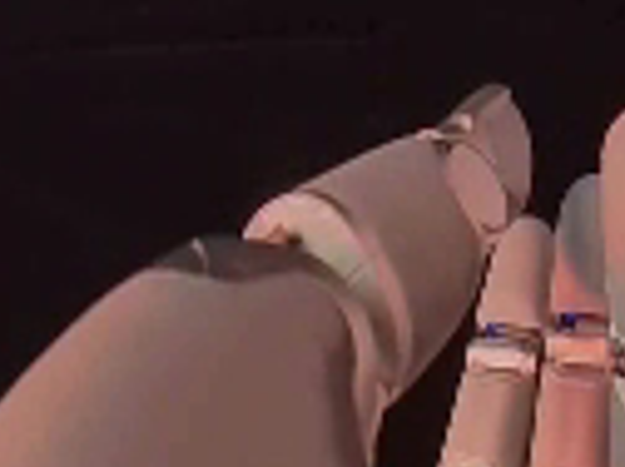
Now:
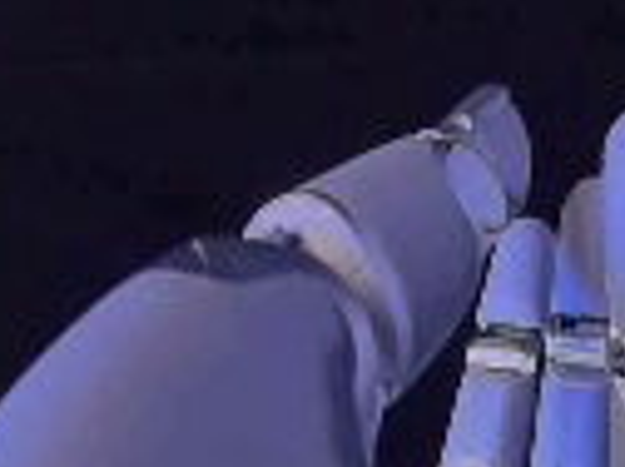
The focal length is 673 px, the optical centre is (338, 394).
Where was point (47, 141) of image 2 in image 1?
[53, 133]
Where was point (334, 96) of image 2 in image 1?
[341, 82]
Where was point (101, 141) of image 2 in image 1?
[108, 132]
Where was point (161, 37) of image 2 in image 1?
[166, 26]
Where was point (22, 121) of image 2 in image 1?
[28, 114]
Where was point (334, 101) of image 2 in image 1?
[341, 87]
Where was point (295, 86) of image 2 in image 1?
[301, 73]
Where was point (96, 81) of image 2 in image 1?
[102, 72]
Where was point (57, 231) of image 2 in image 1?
[64, 222]
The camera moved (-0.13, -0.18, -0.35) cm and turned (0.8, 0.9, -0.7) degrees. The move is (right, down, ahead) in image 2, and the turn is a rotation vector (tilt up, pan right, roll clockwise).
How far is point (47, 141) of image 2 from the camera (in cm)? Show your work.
In image 1: (53, 133)
Lens distortion: too large to triangulate
Depth ≈ 84.8 cm
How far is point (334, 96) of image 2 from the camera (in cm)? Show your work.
In image 1: (341, 82)
Lens distortion: too large to triangulate
Depth ≈ 79.7 cm
